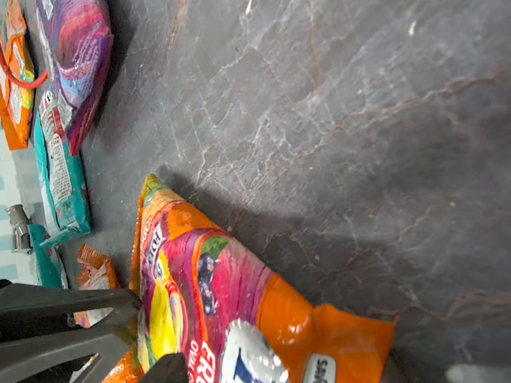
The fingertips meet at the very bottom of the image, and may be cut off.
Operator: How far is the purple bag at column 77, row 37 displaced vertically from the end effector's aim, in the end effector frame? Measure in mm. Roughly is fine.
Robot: 93 millimeters up
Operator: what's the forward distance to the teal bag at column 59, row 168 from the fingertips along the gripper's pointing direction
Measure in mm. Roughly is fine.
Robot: about 219 millimeters
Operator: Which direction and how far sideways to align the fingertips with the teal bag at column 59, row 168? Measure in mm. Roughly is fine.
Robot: 226 millimeters to the left
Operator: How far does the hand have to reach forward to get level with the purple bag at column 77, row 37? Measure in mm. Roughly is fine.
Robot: about 161 millimeters
